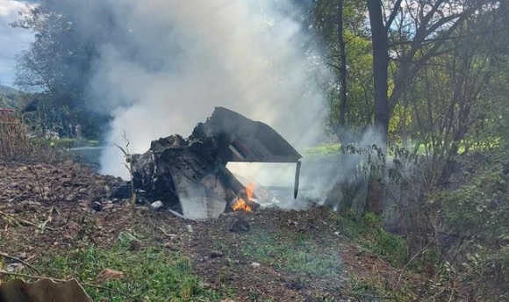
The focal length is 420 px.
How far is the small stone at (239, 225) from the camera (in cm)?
564.1
